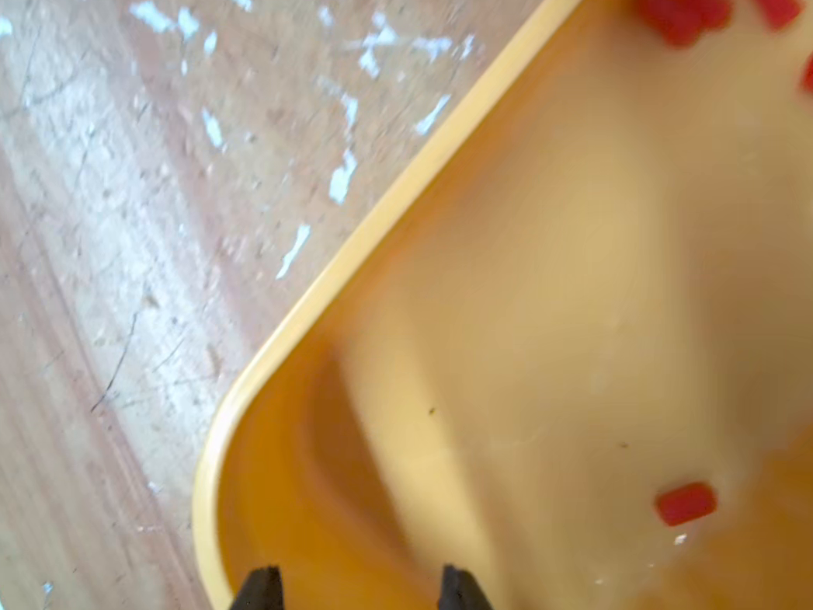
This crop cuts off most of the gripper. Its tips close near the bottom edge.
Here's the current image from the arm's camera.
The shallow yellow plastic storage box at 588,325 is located 122 millimeters from the end effector's fingertips.
